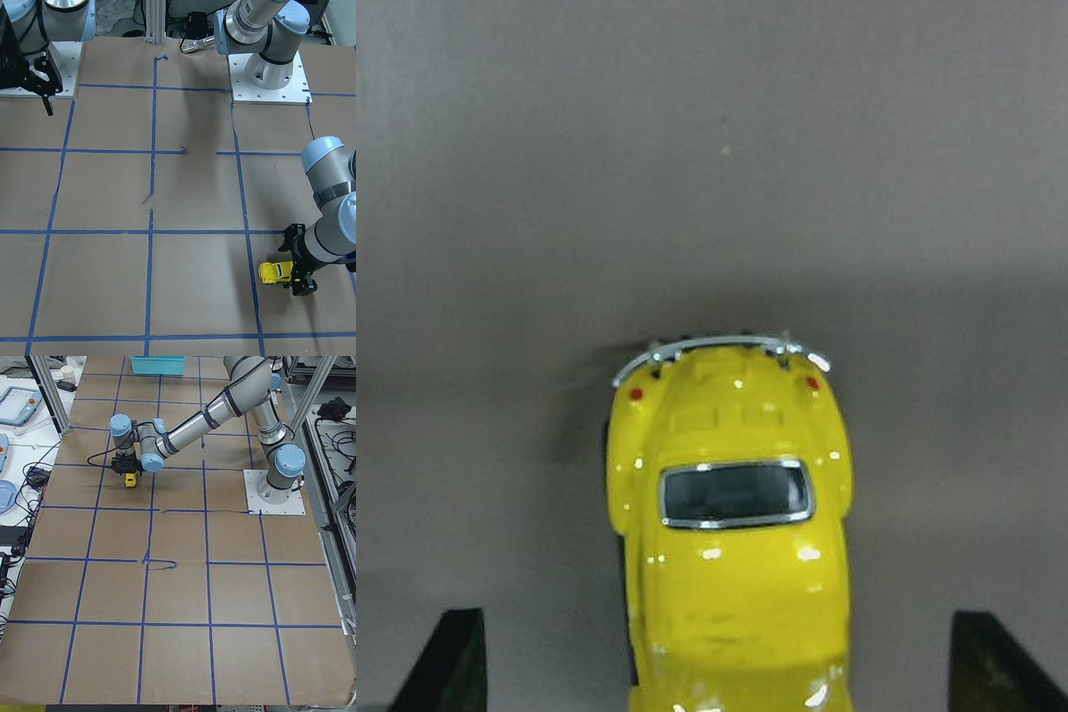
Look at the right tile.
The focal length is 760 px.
Which sits closer to the camera, the surface at x=732, y=234 or the car at x=729, y=534, in this frame? -> The car at x=729, y=534
Which is the far one, the surface at x=988, y=635 or the surface at x=399, y=595? -> The surface at x=399, y=595
More than 200 millimetres between the camera and the surface at x=643, y=342? -> No
I'm wondering how far the surface at x=643, y=342 is from the car at x=729, y=534. Roughly is fine. Don't use digits. -> Forty-five millimetres
Length of the straight line joining the surface at x=399, y=595 and the surface at x=879, y=173? Roughly is fine. Don't use digits. -> One hundred thirty-six millimetres
